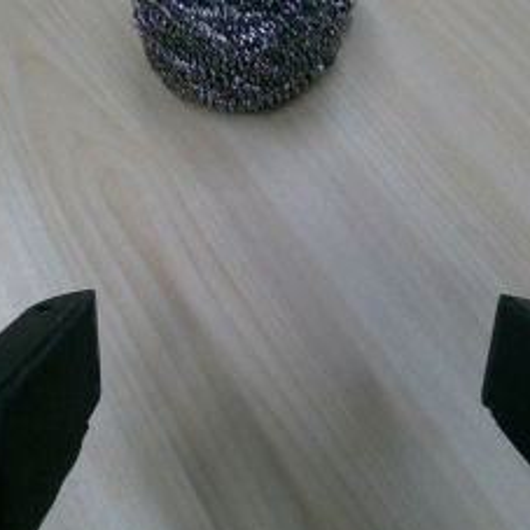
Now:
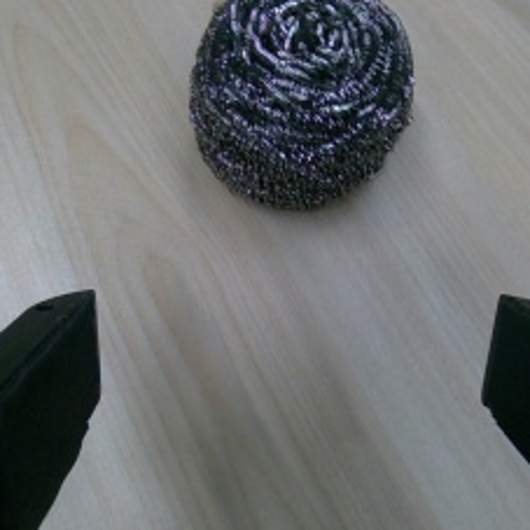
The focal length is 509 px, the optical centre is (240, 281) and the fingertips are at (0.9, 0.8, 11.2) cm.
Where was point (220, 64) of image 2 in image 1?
out of view
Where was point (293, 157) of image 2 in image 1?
[234, 39]
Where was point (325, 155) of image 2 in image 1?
[267, 35]
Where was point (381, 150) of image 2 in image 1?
[324, 31]
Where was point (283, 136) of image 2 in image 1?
[221, 16]
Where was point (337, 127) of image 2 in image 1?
[275, 3]
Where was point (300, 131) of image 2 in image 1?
[237, 10]
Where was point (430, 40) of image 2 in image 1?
out of view
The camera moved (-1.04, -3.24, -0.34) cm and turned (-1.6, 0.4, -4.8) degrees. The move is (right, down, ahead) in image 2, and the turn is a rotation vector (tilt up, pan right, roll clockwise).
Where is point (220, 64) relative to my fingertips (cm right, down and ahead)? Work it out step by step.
Match in image 1: out of view, so can't triangulate
Depth by eye ~ 12.8 cm
Right of the camera = (x - centre x) * depth / focal length = (220 - 240) * 12.8 / 509 = -0.5 cm
Down from the camera = (y - centre y) * depth / focal length = (64 - 281) * 12.8 / 509 = -5.5 cm
Offset = (right, down, depth) - fingertips = (-0.5, -5.5, 12.8) - (0.9, 0.8, 11.2) = (-1.4, -6.3, 1.6) cm
Between the fingers? no
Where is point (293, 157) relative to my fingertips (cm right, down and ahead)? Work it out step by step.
Match in image 1: (234, 39)
Lens distortion: small
With the camera's turn undone = (234, 39) rotated by (1.6, -0.4, 4.8) degrees = (251, 22)
Disparity in y = 22 - 157 = -135 px
Pixels from centre = 22 - 281 = -259 px
Depth = (focal length * move down - pixels from centre * move ahead) / disparity = (509 * (-3.24) - (-259) * (-0.34)) / (-135) = (-1649.16 - 88.06) / (-135) = -1737.22 / (-135) = 12.9 cm
Right of the camera = (x - centre x) * depth / focal length = (293 - 240) * 12.9 / 509 = 1.3 cm
Down from the camera = (y - centre y) * depth / focal length = (157 - 281) * 12.9 / 509 = -3.1 cm
Offset = (right, down, depth) - fingertips = (1.3, -3.1, 12.9) - (0.9, 0.8, 11.2) = (0.4, -3.9, 1.7) cm
Between the fingers? no
